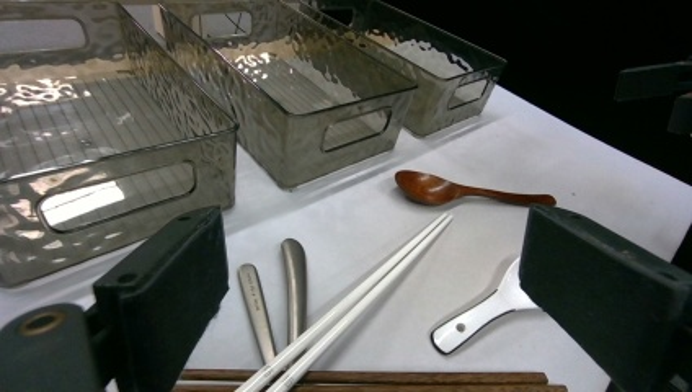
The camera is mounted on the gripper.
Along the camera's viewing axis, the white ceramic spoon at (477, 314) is 0.251 m out.
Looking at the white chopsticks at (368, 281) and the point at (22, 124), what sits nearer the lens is the white chopsticks at (368, 281).
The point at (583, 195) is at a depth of 0.408 m.
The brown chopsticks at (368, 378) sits 0.200 m from the camera.
